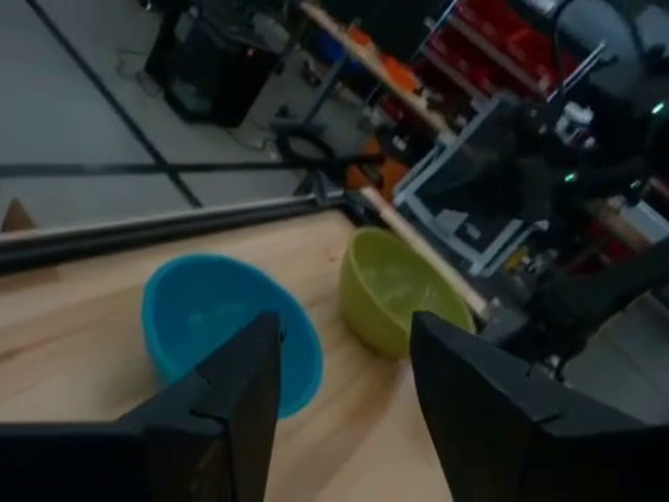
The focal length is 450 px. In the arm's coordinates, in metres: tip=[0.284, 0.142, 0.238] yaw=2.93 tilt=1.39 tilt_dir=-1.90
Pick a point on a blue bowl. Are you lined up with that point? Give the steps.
Blue bowl: at (209, 292)
Spot straight below the gripper: below the picture
Offset right in the picture ~ 0.010 m
Offset up in the picture ~ 0.232 m
Picture right, in the arm's axes = (cos(yaw), sin(yaw)) = (cos(2.93), sin(2.93)) = (-0.978, 0.210)
Picture up, in the arm's axes = (-sin(yaw), cos(yaw)) = (-0.210, -0.978)
Move = offset right * picture right + offset up * picture up = 0.010 * (-0.978, 0.210) + 0.232 * (-0.210, -0.978) = (-0.058, -0.225) m
Target = tip + move = (0.284, 0.142) + (-0.058, -0.225) = (0.226, -0.083) m
Distance to move = sqrt((-0.058)**2 + (-0.225)**2) = 0.232 m
Lined up (within 0.02 m)? 0.232 >= 0.02, so no
